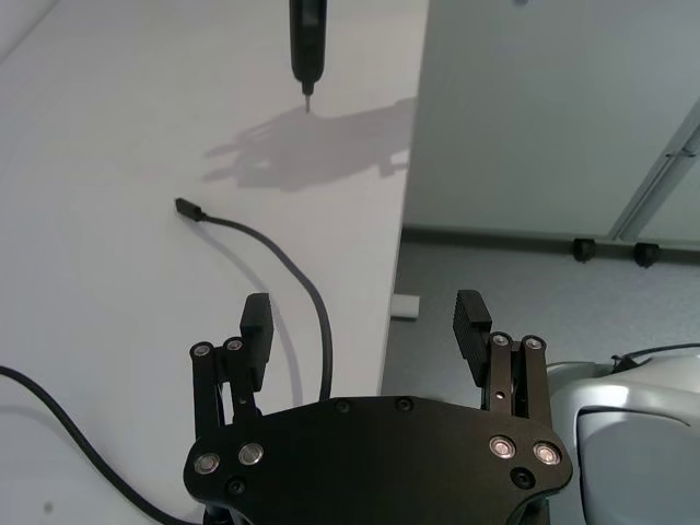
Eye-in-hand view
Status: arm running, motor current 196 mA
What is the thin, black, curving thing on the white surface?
A cable with a connector
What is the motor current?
The motor current is 196 mA.
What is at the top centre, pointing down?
A black screwdriver-like tool
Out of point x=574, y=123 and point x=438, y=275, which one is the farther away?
point x=438, y=275
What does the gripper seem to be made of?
It seems to be made of black metal or plastic parts joined with metal screws.
